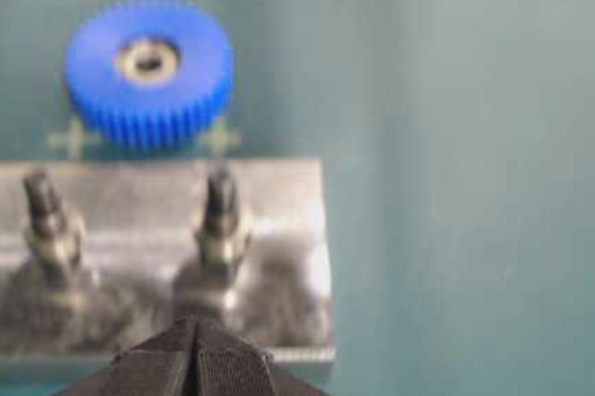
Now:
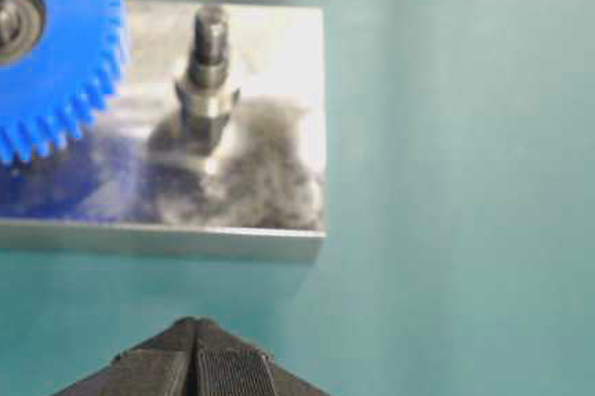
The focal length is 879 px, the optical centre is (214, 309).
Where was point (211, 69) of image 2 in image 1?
[224, 219]
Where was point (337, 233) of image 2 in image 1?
[346, 354]
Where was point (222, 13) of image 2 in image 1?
[231, 173]
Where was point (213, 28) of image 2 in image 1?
[223, 186]
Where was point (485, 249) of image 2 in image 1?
[481, 360]
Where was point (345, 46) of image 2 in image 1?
[343, 189]
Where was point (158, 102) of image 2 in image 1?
[179, 247]
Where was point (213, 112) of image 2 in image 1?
[228, 254]
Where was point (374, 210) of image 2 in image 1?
[378, 331]
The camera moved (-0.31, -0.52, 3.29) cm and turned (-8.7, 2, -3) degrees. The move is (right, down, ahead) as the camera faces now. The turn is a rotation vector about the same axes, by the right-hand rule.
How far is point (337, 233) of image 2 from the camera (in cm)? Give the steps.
Same point in image 1: (346, 354)
Lens distortion: small
With the camera's turn undone = (346, 354) rotated by (8.7, -2, 3) degrees = (316, 226)
Parallax in x = 316 - 337 = -21 px
Pixels from centre = 316 - 214 = 102 px
Depth = (focal length · move right - pixels from centre · move ahead) / parallax = (879 · (-0.31) - 102 · 3.29) / (-21) = (-272.49 - 335.58) / (-21) = -608.07 / (-21) = 29.0 cm
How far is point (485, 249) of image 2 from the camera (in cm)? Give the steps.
Same point in image 1: (481, 360)
Lens distortion: small
With the camera's turn undone = (481, 360) rotated by (8.7, -2, 3) degrees = (449, 239)
Parallax in x = 449 - 485 = -36 px
Pixels from centre = 449 - 214 = 235 px
Depth = (focal length · move right - pixels from centre · move ahead) / parallax = (879 · (-0.31) - 235 · 3.29) / (-36) = (-272.49 - 773.15) / (-36) = -1045.64 / (-36) = 29.0 cm
